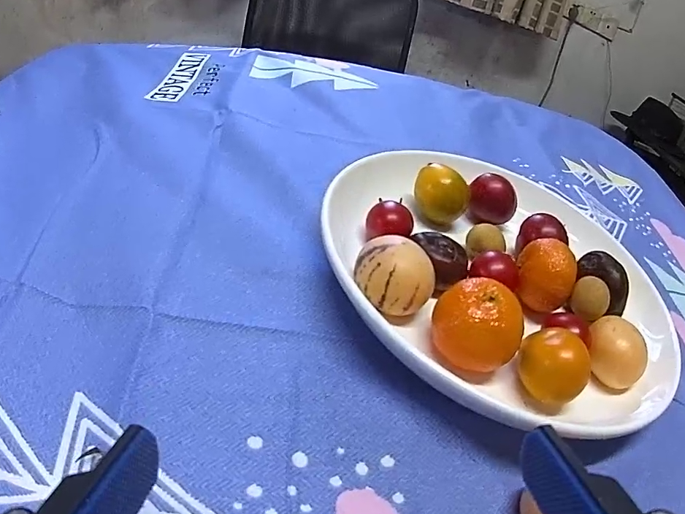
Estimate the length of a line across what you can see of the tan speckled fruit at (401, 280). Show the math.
Physical size ≈ 4.1 cm
Endpoints: (365, 244), (424, 303)
Size in the image = sqrt((424 - 365)^2 + (303 - 244)^2) = 83 px
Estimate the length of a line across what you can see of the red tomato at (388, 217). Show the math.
Physical size ≈ 2.8 cm
Endpoints: (366, 219), (412, 216)
Size in the image = sqrt((412 - 366)^2 + (219 - 216)^2) = 46 px
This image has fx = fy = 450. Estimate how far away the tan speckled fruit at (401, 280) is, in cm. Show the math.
Depth = focal length * physical size / size in the image = 450 * 4.1 / 83 = 22.2 cm
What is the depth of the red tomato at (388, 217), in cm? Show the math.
Depth = focal length * physical size / size in the image = 450 * 2.8 / 46 = 27.4 cm
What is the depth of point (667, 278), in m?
0.37
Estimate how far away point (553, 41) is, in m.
1.21
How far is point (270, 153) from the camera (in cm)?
34.7
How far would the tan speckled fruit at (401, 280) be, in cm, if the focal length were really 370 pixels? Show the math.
Depth = focal length * physical size / size in the image = 370 * 4.1 / 83 = 18.3 cm
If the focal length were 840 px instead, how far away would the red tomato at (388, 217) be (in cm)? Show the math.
Depth = focal length * physical size / size in the image = 840 * 2.8 / 46 = 51.1 cm
